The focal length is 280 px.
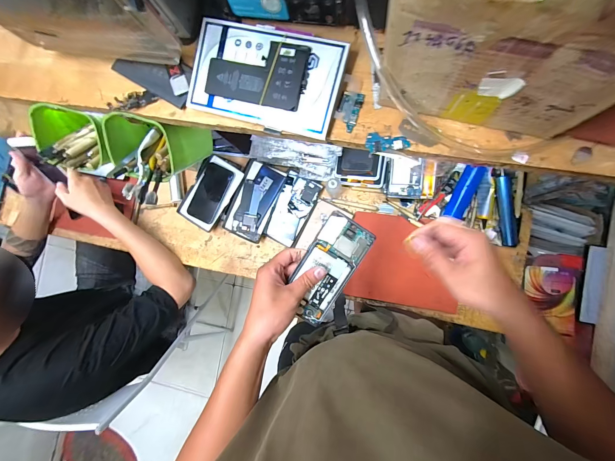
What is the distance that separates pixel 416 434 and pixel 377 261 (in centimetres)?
46.4

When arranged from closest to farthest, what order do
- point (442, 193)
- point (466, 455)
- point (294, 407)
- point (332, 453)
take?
1. point (466, 455)
2. point (332, 453)
3. point (294, 407)
4. point (442, 193)

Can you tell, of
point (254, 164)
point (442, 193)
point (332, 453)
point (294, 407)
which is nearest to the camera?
point (332, 453)

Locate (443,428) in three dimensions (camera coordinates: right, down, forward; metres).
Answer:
(0.114, 0.167, 0.235)

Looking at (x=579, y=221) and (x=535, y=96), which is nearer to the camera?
(x=535, y=96)

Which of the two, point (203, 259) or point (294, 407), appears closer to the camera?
point (294, 407)

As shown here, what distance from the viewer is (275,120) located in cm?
30.5

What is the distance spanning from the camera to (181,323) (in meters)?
1.009

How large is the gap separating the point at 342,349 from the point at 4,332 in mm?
661

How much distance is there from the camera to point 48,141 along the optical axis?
41.6 cm

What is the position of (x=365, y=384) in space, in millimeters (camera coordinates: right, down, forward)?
(63, 167, 303)

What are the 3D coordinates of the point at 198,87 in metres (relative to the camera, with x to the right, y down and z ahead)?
(-0.122, -0.161, 0.313)

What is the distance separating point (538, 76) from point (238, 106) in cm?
26.4

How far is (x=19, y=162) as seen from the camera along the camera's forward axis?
64.9cm

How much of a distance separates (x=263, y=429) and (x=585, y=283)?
0.736m

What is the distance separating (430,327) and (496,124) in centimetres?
36.5

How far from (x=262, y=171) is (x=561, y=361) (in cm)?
63.1

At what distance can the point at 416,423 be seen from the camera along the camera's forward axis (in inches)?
9.55

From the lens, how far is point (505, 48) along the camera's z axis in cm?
17.9

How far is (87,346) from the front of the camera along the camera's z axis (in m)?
0.583

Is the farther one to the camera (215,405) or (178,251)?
(178,251)

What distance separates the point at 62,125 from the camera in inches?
17.14

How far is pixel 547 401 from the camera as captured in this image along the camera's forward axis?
1.006 ft
